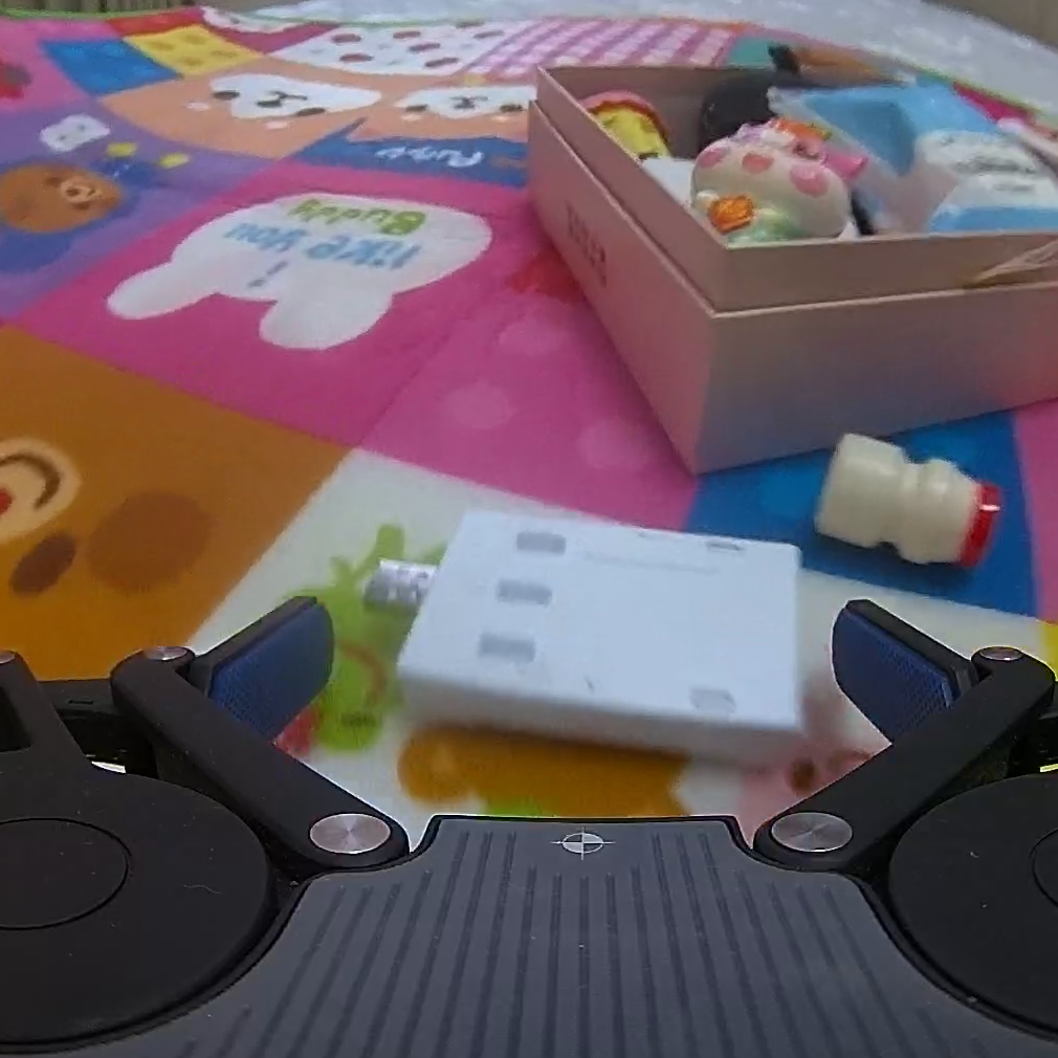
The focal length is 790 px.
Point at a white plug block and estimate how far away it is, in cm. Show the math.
Position in the image: (610, 626)
Edges: (414, 613), (798, 658)
Apparent span = √((798 - 414)² + (658 - 613)²) = 387 px
Physical span ≈ 7.5 cm
Depth = focal length × physical span / apparent span = 790 × 7.5 / 387 = 15.3 cm
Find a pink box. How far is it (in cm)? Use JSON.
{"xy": [840, 323], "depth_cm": 19.1}
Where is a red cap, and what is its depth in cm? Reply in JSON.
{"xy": [983, 525], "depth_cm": 16.7}
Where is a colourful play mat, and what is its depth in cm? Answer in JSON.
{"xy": [54, 480], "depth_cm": 19.9}
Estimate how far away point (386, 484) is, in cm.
20.6
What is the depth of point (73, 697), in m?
0.080
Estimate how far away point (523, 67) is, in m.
0.554
